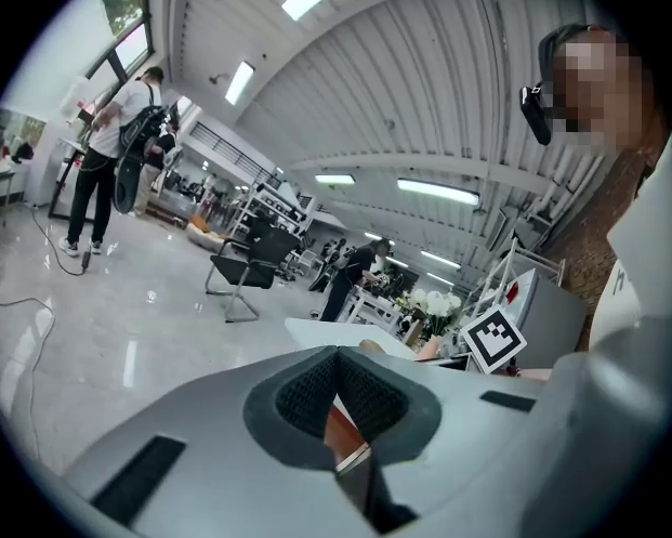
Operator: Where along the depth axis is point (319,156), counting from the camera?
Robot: 130.5 inches.
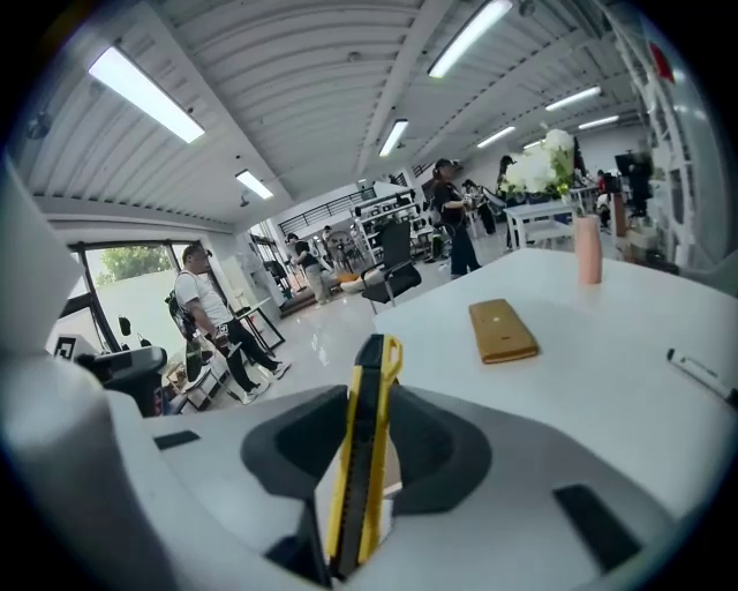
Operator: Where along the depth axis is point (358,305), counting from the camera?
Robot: 116.7 inches.
